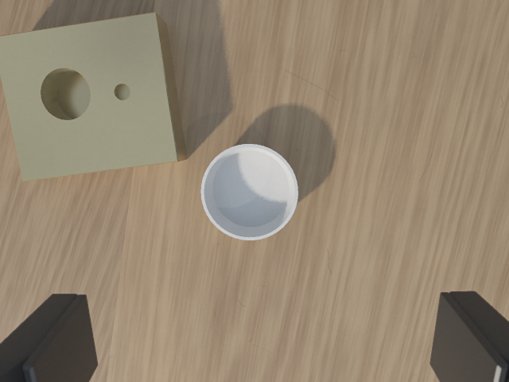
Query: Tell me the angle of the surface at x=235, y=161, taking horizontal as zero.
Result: 0 degrees.
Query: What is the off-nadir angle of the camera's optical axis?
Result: 9 degrees.
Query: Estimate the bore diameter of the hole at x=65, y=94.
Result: 0.03 meters.
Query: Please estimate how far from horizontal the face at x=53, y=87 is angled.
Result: 90 degrees.
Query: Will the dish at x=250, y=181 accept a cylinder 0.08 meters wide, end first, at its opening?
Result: No.
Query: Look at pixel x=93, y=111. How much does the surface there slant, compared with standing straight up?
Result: 90 degrees.
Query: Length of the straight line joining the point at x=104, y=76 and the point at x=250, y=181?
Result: 0.09 meters.
